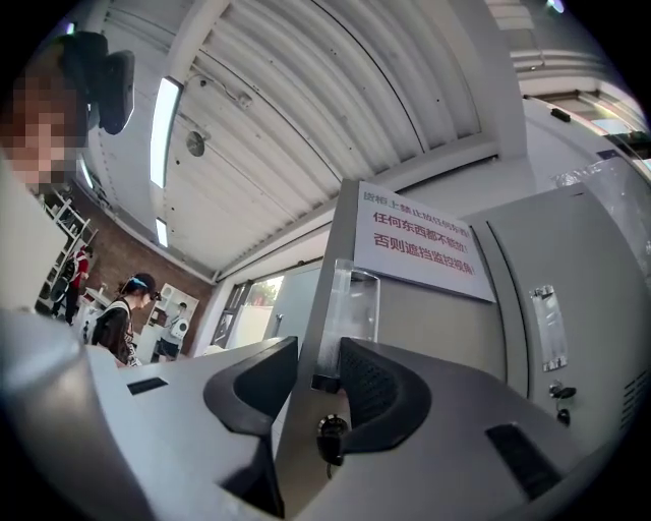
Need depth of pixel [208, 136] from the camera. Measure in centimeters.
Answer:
It's about 82.0 cm away.
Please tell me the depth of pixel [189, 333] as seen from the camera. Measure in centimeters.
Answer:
The depth is 303.3 cm.
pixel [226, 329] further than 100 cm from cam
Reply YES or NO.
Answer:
YES
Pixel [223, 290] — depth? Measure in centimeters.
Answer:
About 336.6 cm from the camera.
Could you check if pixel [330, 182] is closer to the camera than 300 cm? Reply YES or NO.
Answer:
YES
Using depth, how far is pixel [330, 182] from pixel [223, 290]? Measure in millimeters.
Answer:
Roughly 3561 mm.
